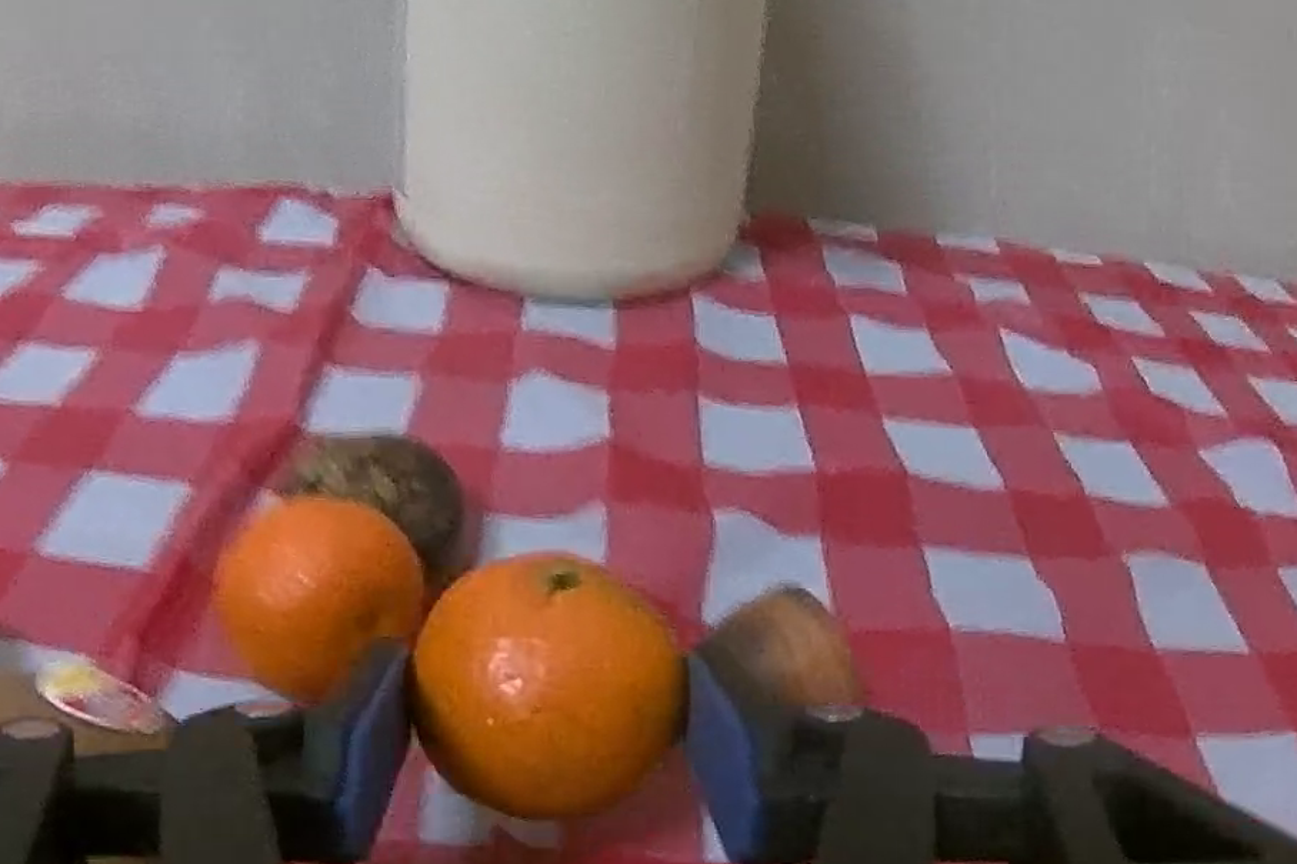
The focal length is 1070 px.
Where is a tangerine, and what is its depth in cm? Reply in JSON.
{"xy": [547, 681], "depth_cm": 12.1}
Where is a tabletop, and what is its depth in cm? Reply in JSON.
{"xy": [1149, 474], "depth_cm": 28.5}
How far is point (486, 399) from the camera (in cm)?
30.0
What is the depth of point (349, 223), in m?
0.399
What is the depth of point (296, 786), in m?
0.095
